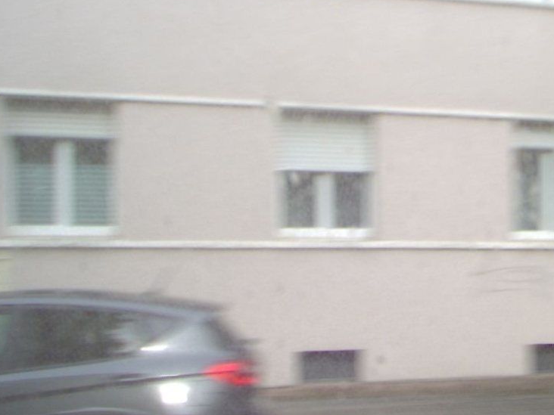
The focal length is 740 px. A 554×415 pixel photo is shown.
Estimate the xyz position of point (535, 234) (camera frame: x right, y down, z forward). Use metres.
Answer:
(3.41, 0.33, 9.52)

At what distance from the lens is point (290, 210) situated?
371 inches

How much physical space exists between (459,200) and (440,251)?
0.66m

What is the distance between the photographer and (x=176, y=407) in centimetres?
458

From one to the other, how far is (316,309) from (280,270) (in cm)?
62

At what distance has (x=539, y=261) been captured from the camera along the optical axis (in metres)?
9.30

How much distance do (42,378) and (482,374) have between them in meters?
6.07

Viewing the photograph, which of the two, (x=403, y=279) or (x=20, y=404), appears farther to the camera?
(x=403, y=279)

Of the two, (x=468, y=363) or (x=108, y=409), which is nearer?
(x=108, y=409)

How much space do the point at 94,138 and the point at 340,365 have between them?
387 cm

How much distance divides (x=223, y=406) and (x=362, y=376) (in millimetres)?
4530

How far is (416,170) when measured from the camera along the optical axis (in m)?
9.20

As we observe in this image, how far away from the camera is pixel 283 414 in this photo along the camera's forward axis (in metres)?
7.99

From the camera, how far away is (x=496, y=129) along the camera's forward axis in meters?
9.37

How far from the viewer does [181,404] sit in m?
4.57

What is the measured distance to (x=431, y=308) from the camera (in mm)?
9027

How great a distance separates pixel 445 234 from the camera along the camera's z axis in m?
9.16

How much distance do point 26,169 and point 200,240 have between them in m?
2.09

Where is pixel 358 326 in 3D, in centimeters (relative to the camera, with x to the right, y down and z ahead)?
(99, 139, 890)

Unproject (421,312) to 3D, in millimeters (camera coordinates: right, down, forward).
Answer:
(1805, 1252, 9029)

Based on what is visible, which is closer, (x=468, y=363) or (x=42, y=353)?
(x=42, y=353)
